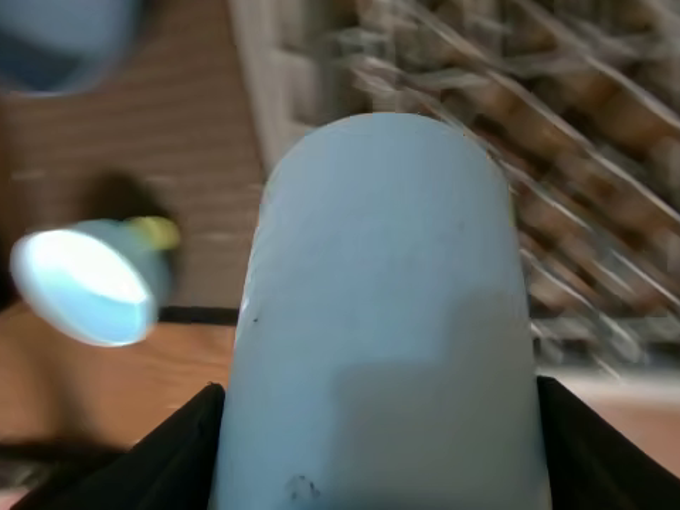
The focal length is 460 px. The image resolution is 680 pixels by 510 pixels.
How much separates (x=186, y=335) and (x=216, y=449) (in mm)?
390

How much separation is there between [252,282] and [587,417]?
0.07 m

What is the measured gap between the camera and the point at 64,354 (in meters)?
0.53

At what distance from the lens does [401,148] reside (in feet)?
0.32

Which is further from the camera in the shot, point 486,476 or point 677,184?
point 677,184

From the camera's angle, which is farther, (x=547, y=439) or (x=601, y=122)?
(x=601, y=122)

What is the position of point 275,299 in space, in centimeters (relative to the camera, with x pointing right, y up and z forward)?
(-1.2, -0.8, 8.8)

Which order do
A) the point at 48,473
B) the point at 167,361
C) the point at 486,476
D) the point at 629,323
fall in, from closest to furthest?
the point at 486,476 < the point at 629,323 < the point at 167,361 < the point at 48,473

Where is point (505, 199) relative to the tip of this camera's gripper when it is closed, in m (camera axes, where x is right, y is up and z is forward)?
(0.034, 0.048, 0.012)

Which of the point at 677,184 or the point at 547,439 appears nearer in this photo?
the point at 547,439

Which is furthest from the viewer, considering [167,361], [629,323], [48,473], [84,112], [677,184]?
[48,473]

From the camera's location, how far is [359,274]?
0.271 ft

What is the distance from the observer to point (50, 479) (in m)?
0.58

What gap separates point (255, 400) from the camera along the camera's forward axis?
80mm

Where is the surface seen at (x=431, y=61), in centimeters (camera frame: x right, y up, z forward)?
(5.7, 12.1, 28.3)

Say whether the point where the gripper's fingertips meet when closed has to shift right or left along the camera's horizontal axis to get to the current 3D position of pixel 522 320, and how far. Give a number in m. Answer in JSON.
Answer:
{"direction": "right", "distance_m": 0.031}

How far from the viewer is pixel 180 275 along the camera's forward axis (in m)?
0.43

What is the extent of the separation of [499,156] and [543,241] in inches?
2.59

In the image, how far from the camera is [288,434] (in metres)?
0.07

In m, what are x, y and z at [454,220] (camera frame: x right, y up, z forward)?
(0.023, 0.007, 0.090)

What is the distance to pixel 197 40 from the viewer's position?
0.35m

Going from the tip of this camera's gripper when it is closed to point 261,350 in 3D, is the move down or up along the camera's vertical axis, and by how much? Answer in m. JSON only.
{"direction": "up", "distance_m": 0.017}

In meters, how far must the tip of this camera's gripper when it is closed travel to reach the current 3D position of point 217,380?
0.40

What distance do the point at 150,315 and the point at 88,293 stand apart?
89 millimetres

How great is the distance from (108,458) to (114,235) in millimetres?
325

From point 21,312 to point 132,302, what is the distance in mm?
177

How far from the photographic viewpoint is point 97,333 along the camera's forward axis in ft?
1.42
